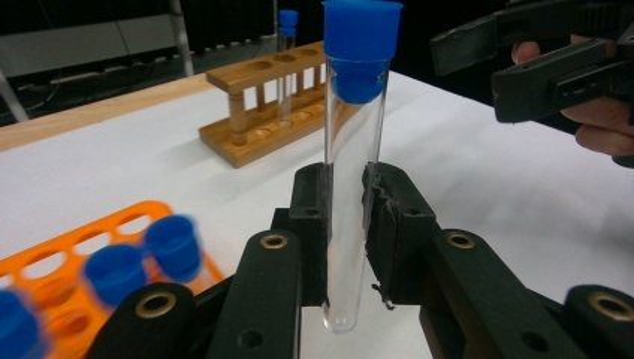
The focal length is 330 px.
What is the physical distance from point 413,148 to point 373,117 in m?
0.304

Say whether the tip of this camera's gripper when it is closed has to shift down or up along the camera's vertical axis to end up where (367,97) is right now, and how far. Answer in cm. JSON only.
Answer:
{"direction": "up", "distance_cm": 2.5}

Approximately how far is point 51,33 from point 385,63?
1753 millimetres

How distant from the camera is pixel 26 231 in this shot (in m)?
0.243

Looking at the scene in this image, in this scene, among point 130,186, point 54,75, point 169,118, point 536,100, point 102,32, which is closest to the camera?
point 536,100

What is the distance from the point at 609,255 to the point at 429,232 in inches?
11.32

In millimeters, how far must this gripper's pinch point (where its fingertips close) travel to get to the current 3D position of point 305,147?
240

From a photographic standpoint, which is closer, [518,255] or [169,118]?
[518,255]

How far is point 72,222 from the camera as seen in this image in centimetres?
25.1

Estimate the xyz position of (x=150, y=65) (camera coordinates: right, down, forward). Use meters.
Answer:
(-1.051, -0.726, 2.032)

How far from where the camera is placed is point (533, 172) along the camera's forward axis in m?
0.337

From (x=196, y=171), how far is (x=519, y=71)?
0.875 ft

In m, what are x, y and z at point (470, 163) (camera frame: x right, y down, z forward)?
(0.162, -0.017, 0.343)

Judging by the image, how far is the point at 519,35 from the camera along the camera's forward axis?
19.8cm

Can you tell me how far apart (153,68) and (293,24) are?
2065 mm

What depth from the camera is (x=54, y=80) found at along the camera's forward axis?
173.7 centimetres

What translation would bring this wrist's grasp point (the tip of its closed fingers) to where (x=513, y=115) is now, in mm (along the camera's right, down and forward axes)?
(73, -34, 22)

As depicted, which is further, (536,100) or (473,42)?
(473,42)

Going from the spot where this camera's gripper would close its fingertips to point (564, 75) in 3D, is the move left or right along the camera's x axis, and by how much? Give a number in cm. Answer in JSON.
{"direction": "right", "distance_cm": 8.8}

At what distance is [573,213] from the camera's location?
292mm

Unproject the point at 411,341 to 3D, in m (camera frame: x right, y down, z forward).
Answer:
(0.057, 0.098, 0.196)

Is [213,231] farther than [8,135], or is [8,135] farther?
[8,135]

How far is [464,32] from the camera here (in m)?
0.204

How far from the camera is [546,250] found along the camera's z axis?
0.841 ft

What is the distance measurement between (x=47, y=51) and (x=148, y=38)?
0.418 metres

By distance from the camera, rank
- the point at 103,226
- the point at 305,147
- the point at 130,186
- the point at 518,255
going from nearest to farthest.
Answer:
the point at 103,226 < the point at 518,255 < the point at 130,186 < the point at 305,147

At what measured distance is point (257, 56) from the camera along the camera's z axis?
2.338m
